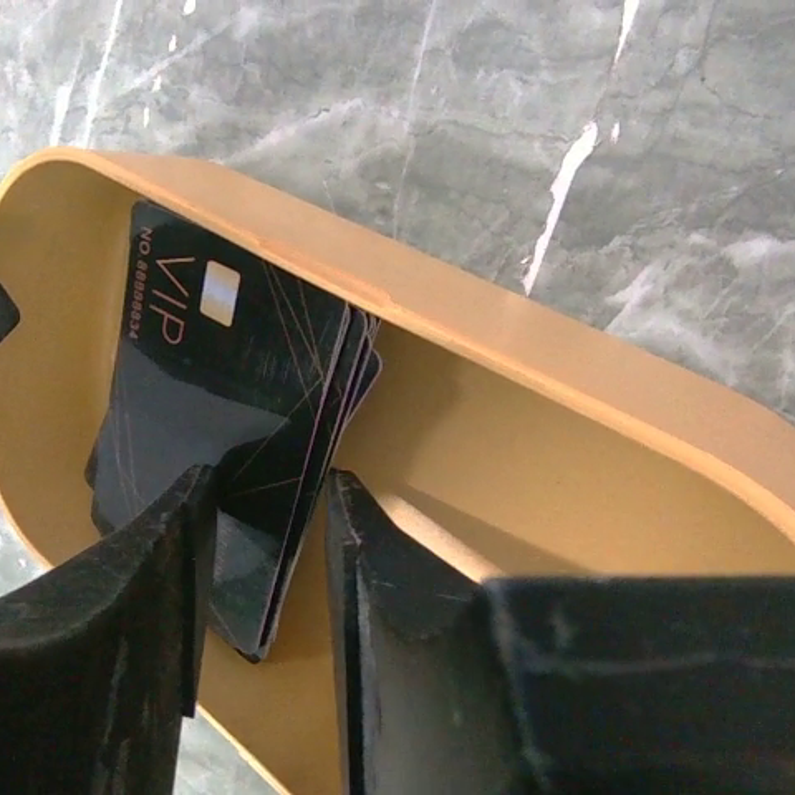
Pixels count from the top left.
Taken left-right from the claw, the card holder seen at x=593, y=464 is located 0.059 meters to the right.
